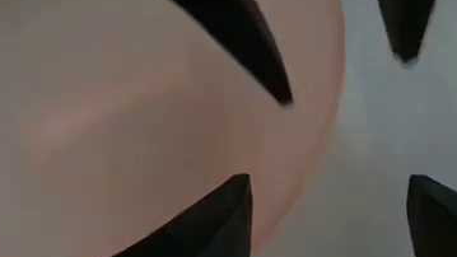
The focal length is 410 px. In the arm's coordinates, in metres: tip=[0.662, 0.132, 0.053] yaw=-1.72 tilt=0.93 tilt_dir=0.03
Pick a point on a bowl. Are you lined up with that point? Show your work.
Bowl: pixel (45, 118)
Going straight down, the gripper lands at: (348, 244)
Offset right in the picture: about -0.151 m
Offset up in the picture: about 0.070 m
Picture right, in the arm's axes = (cos(yaw), sin(yaw)) = (cos(-1.72), sin(-1.72)) = (-0.149, -0.989)
Picture up, in the arm's axes = (-sin(yaw), cos(yaw)) = (0.989, -0.149)
Move = offset right * picture right + offset up * picture up = -0.151 * (-0.149, -0.989) + 0.070 * (0.989, -0.149) = (0.092, 0.139) m
Target = tip + move = (0.662, 0.132) + (0.092, 0.139) = (0.754, 0.271) m
Distance to move = sqrt(0.092^2 + 0.139^2) = 0.167 m
Lined up (within 0.02 m)? 0.167 >= 0.02, so no
